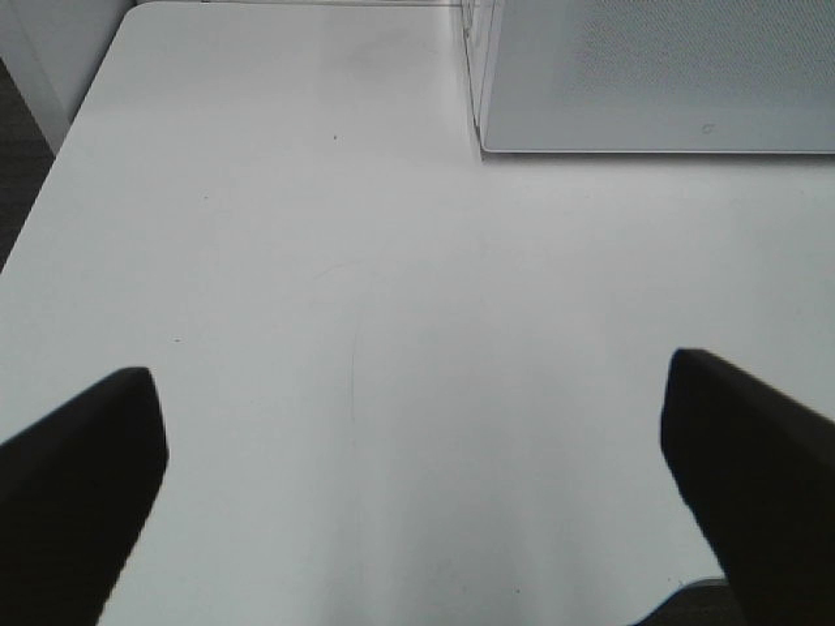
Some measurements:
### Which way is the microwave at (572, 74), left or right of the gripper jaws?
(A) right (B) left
(A) right

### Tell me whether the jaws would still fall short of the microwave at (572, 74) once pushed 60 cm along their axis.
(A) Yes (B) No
(B) No

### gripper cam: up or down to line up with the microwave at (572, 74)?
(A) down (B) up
(B) up

